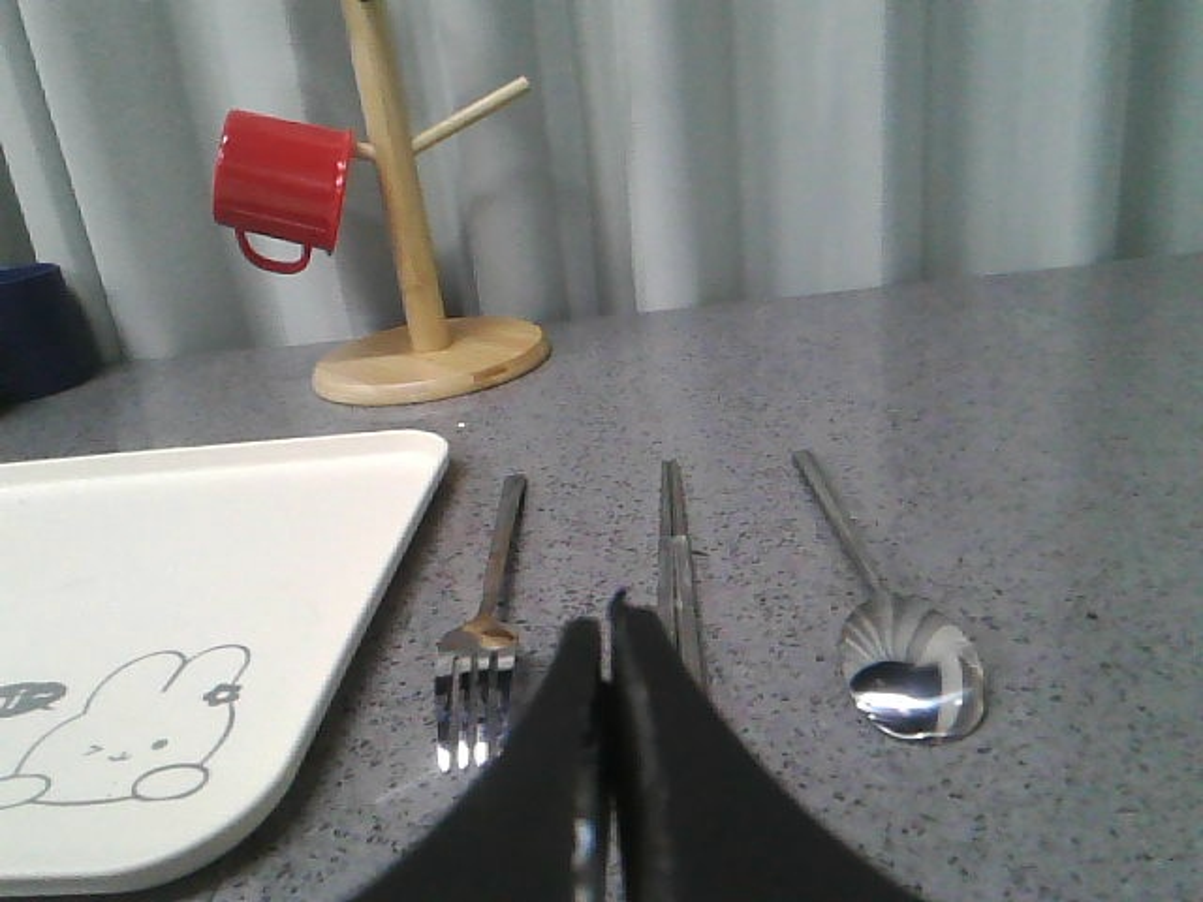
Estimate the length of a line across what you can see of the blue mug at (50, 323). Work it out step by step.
True size ≈ 8.7 cm
Endpoints: (50, 264), (50, 393)
Size in the image = 393 - 264 = 129 px
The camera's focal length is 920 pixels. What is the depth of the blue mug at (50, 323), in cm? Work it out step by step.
Depth = focal length · true size / size in the image = 920 · 8.7 / 129 = 62.0 cm
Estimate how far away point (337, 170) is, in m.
0.518
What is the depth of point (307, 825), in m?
0.236
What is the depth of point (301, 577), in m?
0.354
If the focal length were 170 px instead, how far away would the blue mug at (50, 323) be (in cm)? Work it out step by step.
Depth = focal length · true size / size in the image = 170 · 8.7 / 129 = 11.5 cm
